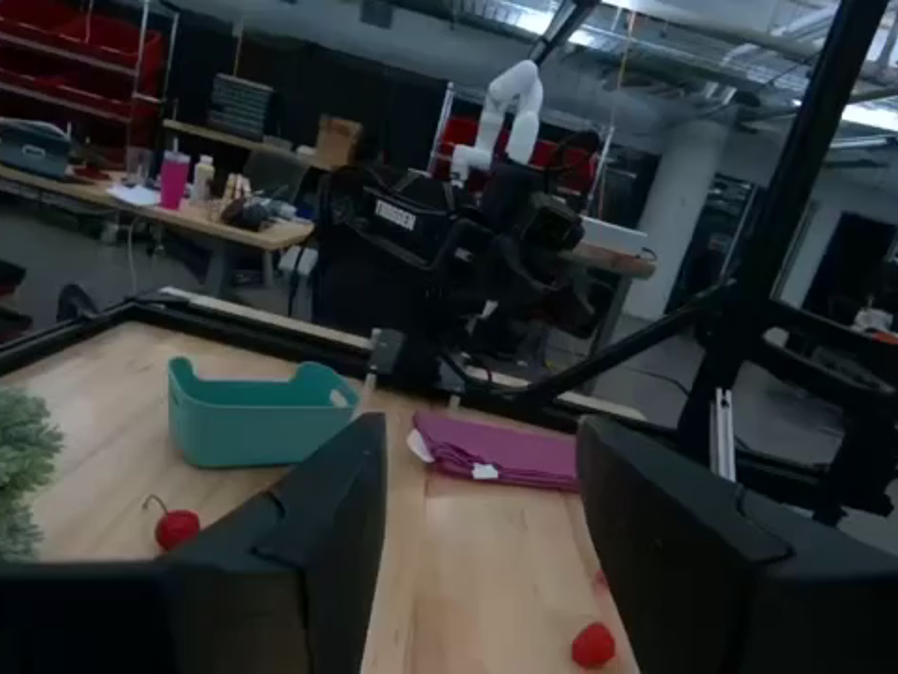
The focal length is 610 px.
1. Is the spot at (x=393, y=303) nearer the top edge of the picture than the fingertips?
Yes.
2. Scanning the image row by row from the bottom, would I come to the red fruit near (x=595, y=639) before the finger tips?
Yes.
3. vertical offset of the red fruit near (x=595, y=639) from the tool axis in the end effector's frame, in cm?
It's 24.9 cm down in the gripper's frame.
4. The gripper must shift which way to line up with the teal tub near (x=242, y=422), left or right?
From what I can see, left.
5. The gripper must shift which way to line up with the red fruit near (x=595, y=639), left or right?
From what I can see, right.
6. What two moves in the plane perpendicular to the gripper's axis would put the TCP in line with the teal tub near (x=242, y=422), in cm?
Shift 14.8 cm left and 15.3 cm down.
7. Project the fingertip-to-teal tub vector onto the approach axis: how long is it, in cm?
About 30.5 cm, forward only.
